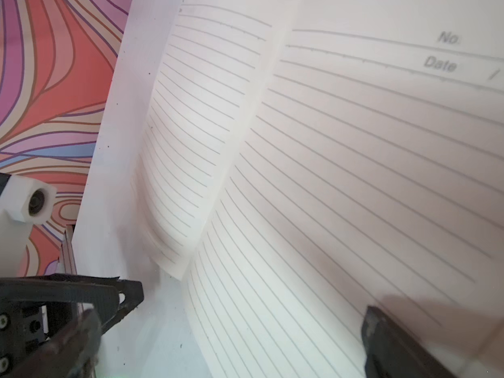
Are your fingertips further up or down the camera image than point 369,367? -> Up.
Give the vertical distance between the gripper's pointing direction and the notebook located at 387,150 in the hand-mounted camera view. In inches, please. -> 1.8 up
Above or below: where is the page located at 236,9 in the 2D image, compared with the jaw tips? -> Above.
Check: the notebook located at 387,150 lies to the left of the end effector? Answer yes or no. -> No.
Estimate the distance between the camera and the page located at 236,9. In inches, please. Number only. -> 8.0
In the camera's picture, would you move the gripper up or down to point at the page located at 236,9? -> up
